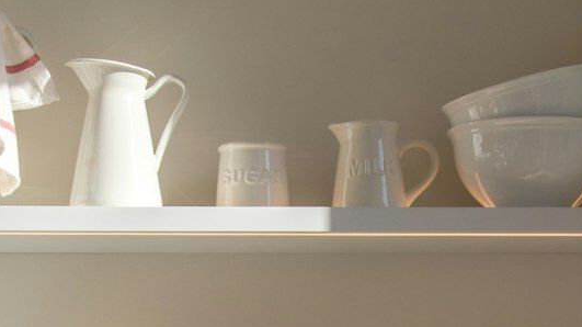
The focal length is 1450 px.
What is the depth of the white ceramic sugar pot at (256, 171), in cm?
147.6
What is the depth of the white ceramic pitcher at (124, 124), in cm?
147.5
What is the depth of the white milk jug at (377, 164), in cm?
147.4
